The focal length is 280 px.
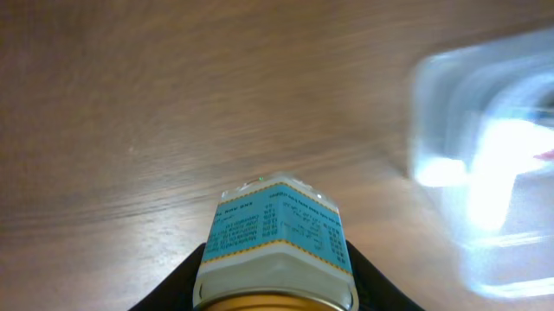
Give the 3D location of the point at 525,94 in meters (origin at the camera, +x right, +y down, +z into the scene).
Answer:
(0.188, -0.047, 0.211)

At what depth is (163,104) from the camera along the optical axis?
0.697ft

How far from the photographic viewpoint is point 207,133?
22.4cm

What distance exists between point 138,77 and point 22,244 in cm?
21.6

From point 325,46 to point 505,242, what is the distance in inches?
10.76

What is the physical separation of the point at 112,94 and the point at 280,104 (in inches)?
4.95

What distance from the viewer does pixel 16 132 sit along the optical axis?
22.0 centimetres

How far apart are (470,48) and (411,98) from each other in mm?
50

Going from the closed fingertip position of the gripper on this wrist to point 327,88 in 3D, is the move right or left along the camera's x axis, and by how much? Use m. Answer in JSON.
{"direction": "right", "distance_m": 0.038}

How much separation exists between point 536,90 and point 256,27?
0.21 m

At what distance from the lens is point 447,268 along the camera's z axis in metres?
0.30

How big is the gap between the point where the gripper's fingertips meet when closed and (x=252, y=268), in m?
0.03

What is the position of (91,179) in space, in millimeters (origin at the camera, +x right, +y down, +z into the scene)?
(-161, 20, 240)

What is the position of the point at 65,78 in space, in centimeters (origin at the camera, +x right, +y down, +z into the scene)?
(-15.5, -5.7, 20.2)

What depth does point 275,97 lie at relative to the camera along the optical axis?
21.3 centimetres

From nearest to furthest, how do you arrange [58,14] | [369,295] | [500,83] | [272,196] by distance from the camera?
1. [369,295]
2. [272,196]
3. [58,14]
4. [500,83]

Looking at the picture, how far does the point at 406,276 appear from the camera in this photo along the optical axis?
0.30 m

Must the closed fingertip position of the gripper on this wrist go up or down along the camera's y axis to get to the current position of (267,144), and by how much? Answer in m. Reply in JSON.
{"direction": "up", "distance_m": 0.043}

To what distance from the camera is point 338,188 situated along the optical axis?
0.25 m

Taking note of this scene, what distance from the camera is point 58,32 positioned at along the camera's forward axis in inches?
7.41

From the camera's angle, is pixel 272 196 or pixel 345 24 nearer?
pixel 272 196

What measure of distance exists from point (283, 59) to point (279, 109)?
37mm

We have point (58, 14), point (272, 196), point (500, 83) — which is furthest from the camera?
point (500, 83)

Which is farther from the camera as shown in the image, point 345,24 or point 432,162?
point 432,162

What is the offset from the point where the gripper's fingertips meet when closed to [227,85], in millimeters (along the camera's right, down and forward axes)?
(-37, -86, 112)

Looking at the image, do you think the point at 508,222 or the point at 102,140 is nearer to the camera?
the point at 102,140

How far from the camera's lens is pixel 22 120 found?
21.6cm
